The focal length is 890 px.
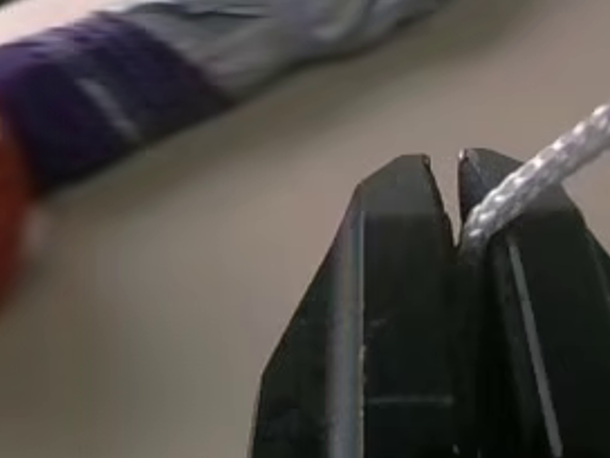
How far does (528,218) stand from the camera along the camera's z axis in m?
0.07

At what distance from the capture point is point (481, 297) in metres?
0.07

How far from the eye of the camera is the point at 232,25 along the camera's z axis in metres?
0.28

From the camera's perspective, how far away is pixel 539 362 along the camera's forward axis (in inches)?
2.47

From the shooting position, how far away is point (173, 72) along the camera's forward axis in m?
0.27

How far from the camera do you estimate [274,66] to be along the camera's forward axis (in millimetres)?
288

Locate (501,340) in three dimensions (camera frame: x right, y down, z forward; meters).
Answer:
(0.015, 0.008, 0.066)

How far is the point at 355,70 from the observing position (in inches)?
12.45

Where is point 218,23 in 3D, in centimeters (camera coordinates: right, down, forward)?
(-2.7, -6.4, 27.3)

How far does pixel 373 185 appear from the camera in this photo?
0.08 metres

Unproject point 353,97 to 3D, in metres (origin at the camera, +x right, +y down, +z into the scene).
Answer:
(0.017, -0.045, 0.301)

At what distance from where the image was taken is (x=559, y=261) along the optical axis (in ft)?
0.23
